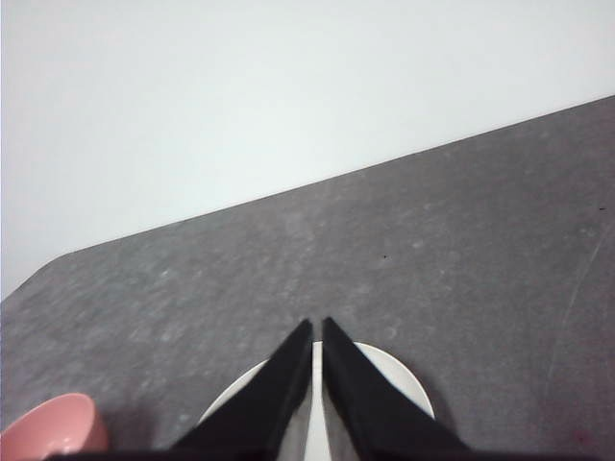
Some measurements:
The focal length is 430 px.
1. Gripper needs to face the bowl near x=53, y=426. What's the shift across and up/down?
Left by 9.9 in and down by 10.0 in.
2. Report the distance the bowl near x=53, y=426 lies ahead of the fingertips along the gripper's heading.
8.4 in.
